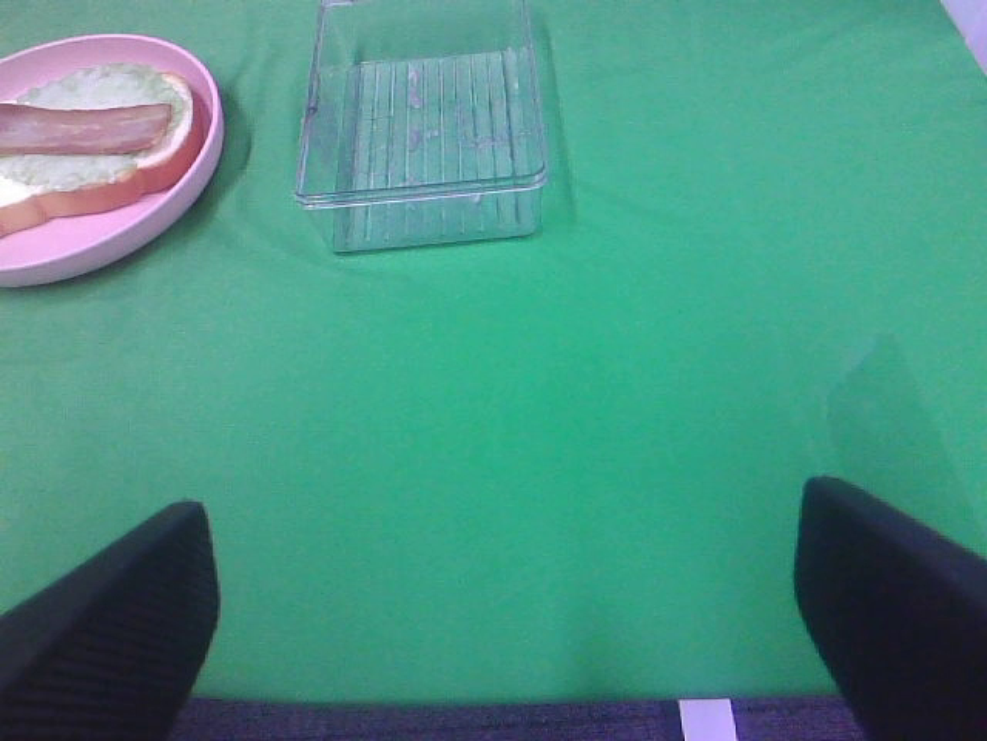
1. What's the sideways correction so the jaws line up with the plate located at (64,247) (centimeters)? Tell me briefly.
23.9 cm left to line up with the plate.
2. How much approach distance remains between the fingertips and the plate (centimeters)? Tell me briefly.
Roughly 33.9 cm.
